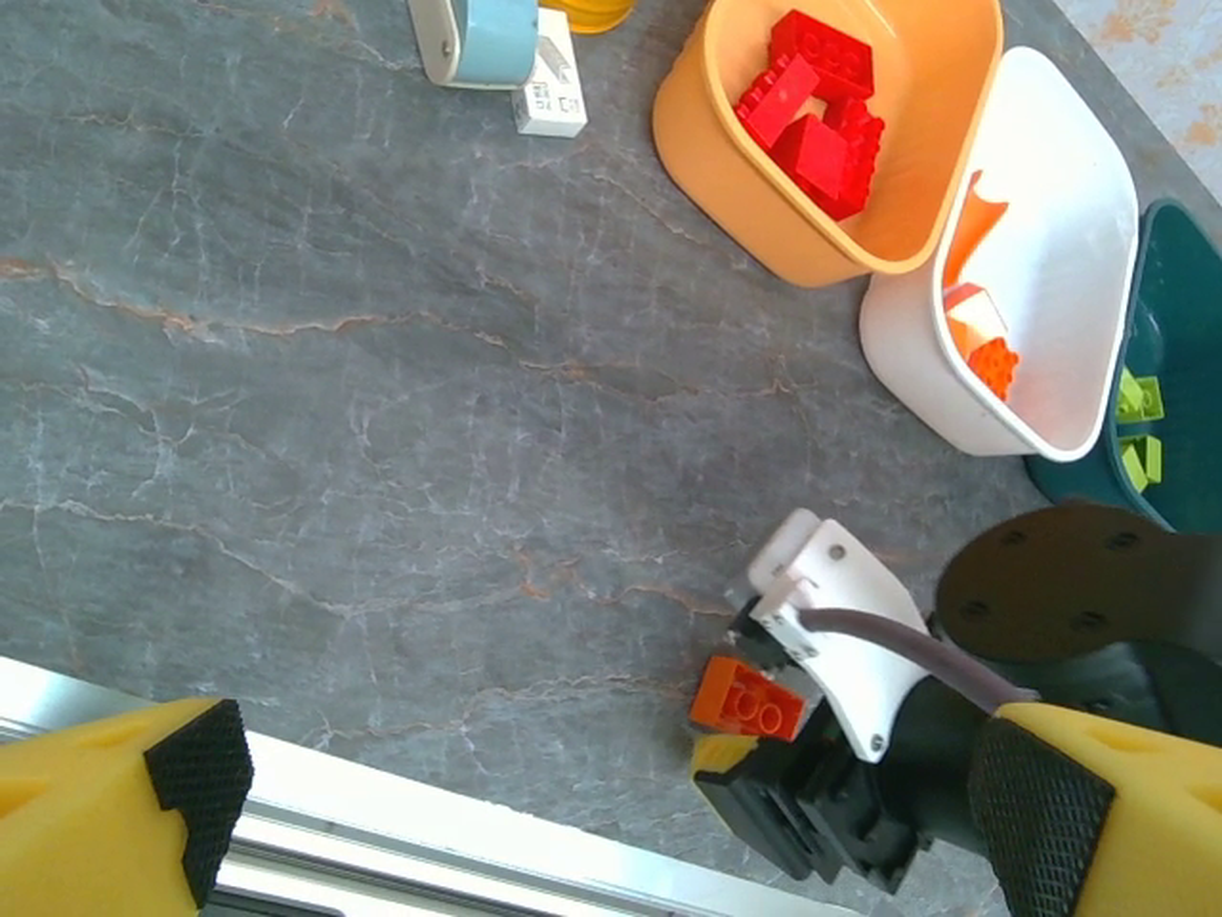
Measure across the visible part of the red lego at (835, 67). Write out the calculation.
Physical size ≈ 6.8 cm
Edge pixels: (772, 35), (873, 86)
Apparent size = sqrt((873 - 772)^2 + (86 - 35)^2) = 113 px
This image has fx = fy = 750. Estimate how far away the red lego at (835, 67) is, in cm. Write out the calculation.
Distance = focal length * physical size / apparent size = 750 * 6.8 / 113 = 45.1 cm
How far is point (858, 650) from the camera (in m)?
0.254
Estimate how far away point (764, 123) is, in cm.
38.0
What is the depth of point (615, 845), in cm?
33.0
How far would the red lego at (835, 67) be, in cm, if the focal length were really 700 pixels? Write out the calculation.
Distance = focal length * physical size / apparent size = 700 * 6.8 / 113 = 42.1 cm
